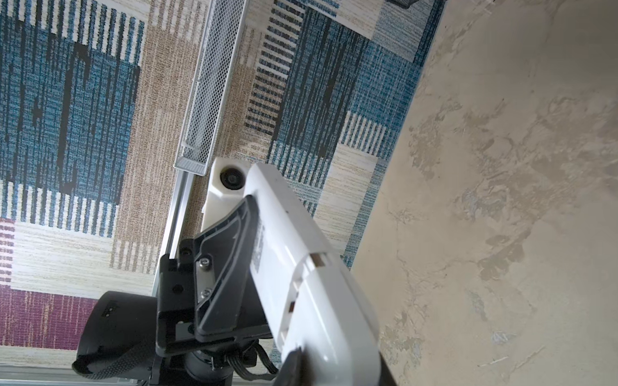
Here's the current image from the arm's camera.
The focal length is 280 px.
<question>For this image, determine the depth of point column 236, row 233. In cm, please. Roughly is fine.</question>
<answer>18</answer>
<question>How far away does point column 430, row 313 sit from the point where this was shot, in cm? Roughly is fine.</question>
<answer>37</answer>
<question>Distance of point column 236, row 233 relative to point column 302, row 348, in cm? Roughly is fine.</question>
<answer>10</answer>
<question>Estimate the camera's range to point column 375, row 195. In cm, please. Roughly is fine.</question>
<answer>69</answer>
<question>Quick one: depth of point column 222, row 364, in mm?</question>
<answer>218</answer>
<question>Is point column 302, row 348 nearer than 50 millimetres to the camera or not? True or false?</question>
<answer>False.</answer>
